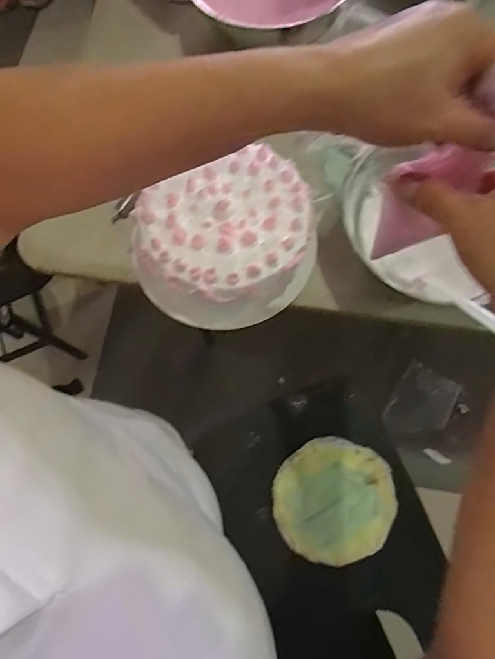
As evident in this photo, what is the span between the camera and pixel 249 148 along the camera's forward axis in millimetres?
511

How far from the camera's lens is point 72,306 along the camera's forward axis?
1.278 metres

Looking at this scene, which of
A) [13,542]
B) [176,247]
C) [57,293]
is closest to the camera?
[13,542]

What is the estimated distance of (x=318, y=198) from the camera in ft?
1.919

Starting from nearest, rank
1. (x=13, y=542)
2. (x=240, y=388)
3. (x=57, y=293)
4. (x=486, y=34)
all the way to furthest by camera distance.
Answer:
(x=13, y=542) → (x=486, y=34) → (x=240, y=388) → (x=57, y=293)

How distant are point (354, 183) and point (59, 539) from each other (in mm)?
492

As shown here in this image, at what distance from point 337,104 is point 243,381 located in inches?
36.90

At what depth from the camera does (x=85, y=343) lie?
1303 mm

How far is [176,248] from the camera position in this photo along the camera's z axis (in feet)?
1.568

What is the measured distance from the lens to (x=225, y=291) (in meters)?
0.469

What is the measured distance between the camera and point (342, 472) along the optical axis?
582 mm

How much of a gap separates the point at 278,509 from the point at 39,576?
17.61 inches

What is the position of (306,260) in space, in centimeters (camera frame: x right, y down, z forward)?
(7.7, -9.1, 54.5)

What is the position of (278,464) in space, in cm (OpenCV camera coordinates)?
(4.3, 19.1, 58.9)

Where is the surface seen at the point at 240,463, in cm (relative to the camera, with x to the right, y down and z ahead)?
(-1.1, 19.1, 59.5)

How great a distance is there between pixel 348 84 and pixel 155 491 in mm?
254

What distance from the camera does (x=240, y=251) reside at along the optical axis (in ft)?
1.560

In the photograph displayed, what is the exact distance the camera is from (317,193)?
1.922 ft

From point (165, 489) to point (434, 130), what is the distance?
0.265 m

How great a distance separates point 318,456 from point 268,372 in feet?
1.694

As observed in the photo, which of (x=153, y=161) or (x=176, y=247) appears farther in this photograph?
(x=176, y=247)

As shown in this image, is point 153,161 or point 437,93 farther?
point 153,161

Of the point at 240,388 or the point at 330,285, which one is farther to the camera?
the point at 240,388
